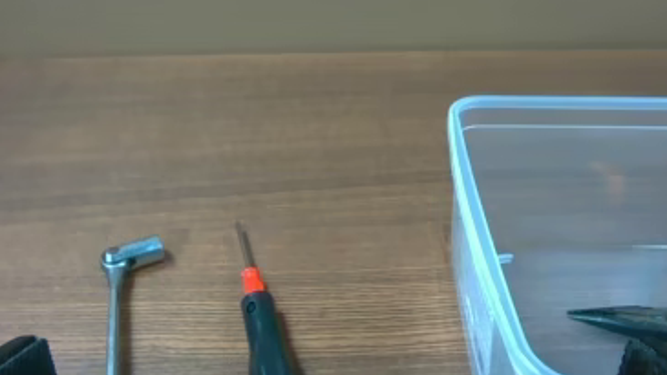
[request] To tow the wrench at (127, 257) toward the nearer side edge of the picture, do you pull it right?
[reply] no
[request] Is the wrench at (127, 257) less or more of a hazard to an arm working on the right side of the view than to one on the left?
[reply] less
